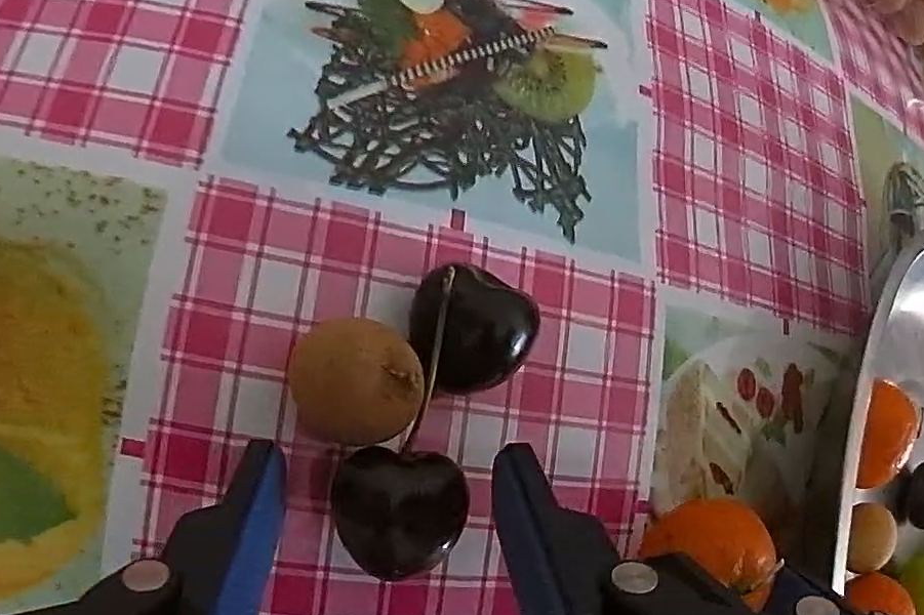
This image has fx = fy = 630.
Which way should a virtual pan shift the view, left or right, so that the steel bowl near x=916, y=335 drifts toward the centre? right
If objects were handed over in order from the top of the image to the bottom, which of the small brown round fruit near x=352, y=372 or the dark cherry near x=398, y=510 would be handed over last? the dark cherry
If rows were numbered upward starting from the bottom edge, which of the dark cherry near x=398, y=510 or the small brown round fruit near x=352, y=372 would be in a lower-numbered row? the dark cherry
